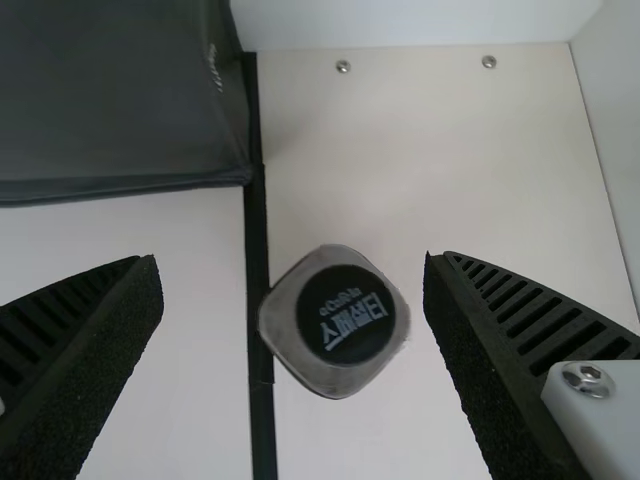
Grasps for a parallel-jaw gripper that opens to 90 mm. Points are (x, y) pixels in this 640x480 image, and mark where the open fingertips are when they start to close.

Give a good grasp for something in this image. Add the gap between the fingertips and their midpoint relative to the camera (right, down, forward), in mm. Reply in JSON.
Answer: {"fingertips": [[264, 384], [387, 266]], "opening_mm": 75, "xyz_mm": [3, 37, 174]}

